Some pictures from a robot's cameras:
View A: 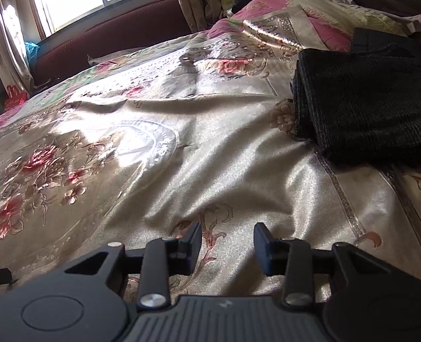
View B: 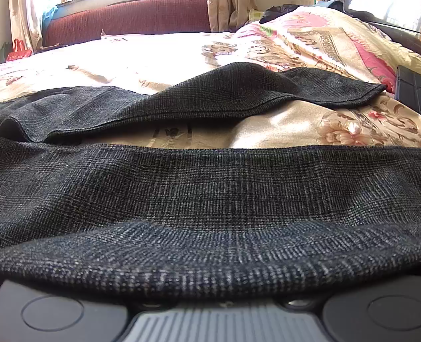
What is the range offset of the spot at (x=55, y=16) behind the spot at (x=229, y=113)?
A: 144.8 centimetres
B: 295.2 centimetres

A: 144.8 centimetres

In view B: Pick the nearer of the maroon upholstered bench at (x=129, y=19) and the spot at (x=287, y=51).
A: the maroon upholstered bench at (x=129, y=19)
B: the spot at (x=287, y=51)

B: the spot at (x=287, y=51)

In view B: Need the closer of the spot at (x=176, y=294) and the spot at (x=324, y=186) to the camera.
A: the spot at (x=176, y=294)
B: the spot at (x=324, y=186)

A: the spot at (x=176, y=294)

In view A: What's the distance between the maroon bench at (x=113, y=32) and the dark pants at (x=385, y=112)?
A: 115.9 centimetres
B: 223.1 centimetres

B: 223.1 centimetres

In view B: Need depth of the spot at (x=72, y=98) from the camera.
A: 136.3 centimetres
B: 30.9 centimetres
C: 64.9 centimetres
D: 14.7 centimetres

B: 30.9 centimetres

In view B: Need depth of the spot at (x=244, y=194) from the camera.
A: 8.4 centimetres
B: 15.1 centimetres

B: 15.1 centimetres

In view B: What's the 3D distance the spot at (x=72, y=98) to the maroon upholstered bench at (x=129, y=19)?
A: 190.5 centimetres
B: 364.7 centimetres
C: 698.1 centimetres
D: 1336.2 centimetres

A: 190.5 centimetres

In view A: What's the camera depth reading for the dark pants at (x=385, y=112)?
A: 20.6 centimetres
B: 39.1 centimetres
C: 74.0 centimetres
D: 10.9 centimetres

A: 20.6 centimetres

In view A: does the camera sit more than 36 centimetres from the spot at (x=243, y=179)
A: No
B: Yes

A: No

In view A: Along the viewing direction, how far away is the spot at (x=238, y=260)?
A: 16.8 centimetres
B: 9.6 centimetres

A: 16.8 centimetres

